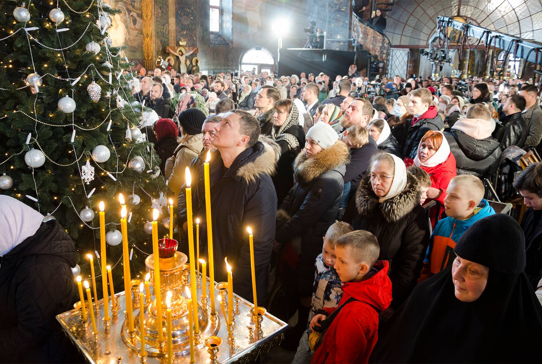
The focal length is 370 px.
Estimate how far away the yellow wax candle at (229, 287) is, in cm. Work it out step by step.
Opposite edges: (226, 257), (230, 324)
True span ≈ 24.3 cm
Apparent span = sqrt((230 - 226)^2 + (324 - 257)^2) = 67 px
Depth = focal length * true span / apparent span = 370 * 24.3 / 67 = 134.2 cm
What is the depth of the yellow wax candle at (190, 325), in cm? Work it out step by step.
Opposite edges: (188, 286), (193, 363)
True span ≈ 24.0 cm
Apparent span = sqrt((193 - 188)^2 + (363 - 286)^2) = 77 px
Depth = focal length * true span / apparent span = 370 * 24.0 / 77 = 115.3 cm
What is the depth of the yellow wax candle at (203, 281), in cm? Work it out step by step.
Opposite edges: (202, 259), (205, 299)
True span ≈ 14.9 cm
Apparent span = sqrt((205 - 202)^2 + (299 - 259)^2) = 40 px
Depth = focal length * true span / apparent span = 370 * 14.9 / 40 = 137.8 cm
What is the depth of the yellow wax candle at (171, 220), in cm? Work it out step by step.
Opposite edges: (171, 198), (171, 238)
True span ≈ 16.2 cm
Apparent span = 238 - 198 = 40 px
Depth = focal length * true span / apparent span = 370 * 16.2 / 40 = 149.8 cm
